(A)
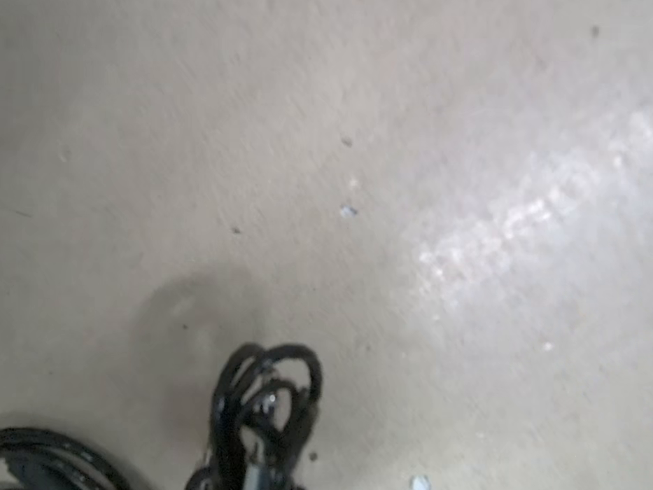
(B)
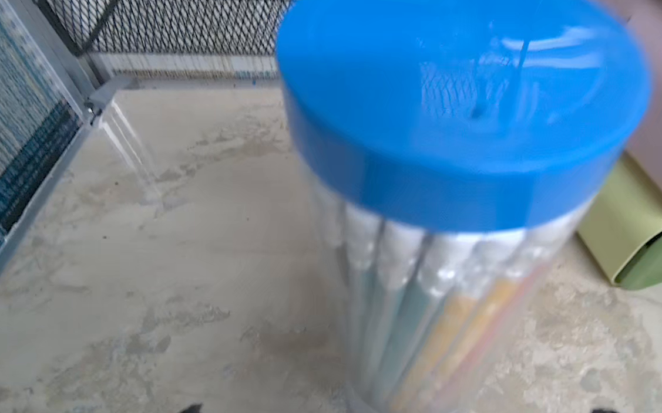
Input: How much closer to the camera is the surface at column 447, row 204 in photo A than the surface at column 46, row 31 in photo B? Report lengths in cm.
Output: 30.6 cm.
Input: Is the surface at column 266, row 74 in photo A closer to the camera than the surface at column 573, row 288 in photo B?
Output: Yes.
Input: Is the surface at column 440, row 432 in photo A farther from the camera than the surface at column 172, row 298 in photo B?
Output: No.
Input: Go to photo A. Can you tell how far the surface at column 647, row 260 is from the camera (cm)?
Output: Around 10.0 cm.
